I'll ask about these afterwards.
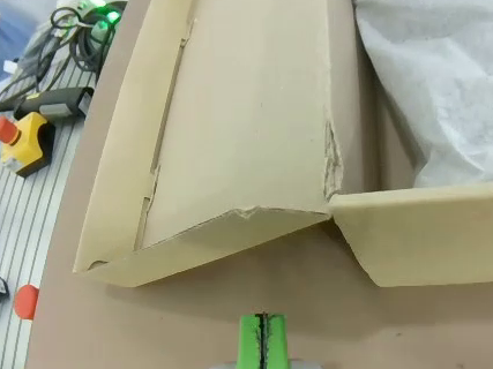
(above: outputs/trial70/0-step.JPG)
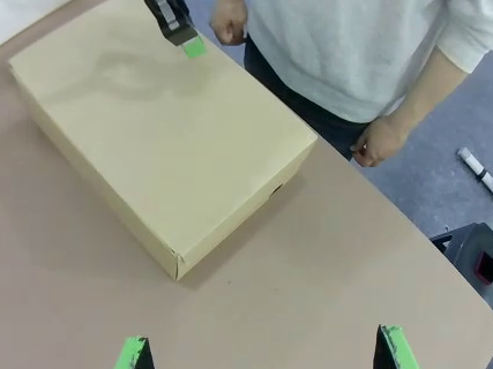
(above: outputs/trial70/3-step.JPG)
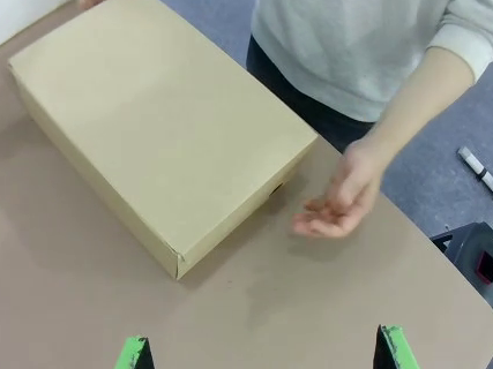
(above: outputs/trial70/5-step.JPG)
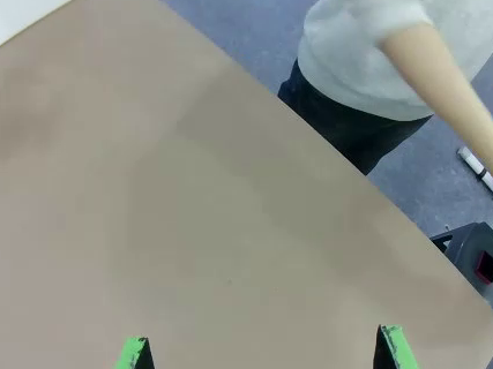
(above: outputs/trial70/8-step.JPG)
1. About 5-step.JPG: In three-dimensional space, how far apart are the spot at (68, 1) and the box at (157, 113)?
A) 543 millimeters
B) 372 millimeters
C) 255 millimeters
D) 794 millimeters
B
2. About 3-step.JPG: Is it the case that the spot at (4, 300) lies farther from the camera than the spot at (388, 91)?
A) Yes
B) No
B
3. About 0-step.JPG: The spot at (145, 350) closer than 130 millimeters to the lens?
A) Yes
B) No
B
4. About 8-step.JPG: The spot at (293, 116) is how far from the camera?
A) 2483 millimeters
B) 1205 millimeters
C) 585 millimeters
C
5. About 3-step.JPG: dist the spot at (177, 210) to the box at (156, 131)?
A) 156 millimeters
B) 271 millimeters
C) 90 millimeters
C
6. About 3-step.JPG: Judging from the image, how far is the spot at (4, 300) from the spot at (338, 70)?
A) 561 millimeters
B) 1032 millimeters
A
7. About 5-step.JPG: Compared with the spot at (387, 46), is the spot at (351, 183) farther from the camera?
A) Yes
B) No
B
